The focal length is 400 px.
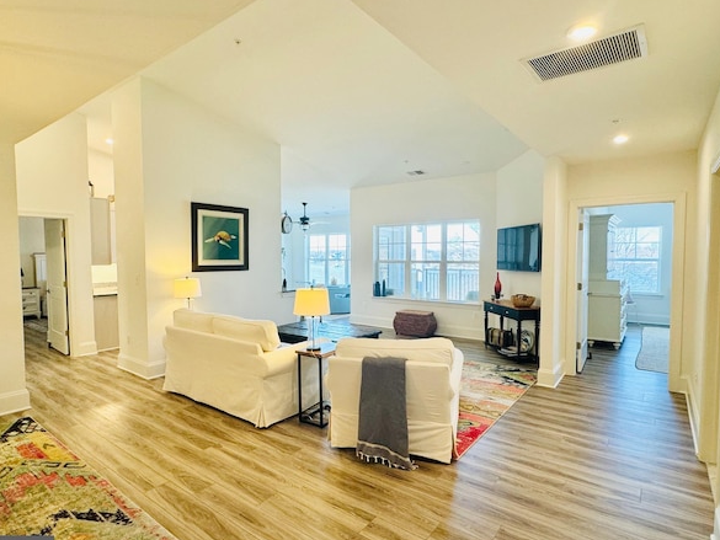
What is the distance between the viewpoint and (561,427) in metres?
3.44

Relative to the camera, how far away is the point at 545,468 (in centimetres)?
277

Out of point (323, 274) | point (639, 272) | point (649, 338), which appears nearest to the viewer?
point (649, 338)

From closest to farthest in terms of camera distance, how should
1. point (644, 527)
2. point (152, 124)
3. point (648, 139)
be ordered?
point (644, 527), point (648, 139), point (152, 124)

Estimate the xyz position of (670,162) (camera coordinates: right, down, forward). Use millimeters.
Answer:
(3273, -1131, 4265)

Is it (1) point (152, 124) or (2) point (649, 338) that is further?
(2) point (649, 338)

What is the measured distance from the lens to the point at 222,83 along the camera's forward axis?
15.7 ft

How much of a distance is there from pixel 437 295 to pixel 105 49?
6552 mm

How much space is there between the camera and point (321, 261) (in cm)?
1295

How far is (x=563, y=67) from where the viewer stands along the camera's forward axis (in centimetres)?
228

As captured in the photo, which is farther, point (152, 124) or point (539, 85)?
point (152, 124)

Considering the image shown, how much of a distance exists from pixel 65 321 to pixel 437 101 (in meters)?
6.07

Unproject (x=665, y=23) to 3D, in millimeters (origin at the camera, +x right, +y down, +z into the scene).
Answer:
(1427, -1152, 1893)

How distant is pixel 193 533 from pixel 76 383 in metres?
3.41

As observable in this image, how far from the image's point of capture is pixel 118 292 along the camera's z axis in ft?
16.9

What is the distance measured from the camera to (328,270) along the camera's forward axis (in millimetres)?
12747

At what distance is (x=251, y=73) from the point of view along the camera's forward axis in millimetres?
4591

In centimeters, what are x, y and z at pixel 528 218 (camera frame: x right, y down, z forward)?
(247, -76, 588)

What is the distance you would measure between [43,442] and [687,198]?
634cm

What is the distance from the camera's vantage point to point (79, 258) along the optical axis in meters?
5.80

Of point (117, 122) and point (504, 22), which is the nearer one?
point (504, 22)

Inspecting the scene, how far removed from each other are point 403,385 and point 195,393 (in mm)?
2303

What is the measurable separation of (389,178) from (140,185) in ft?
14.7
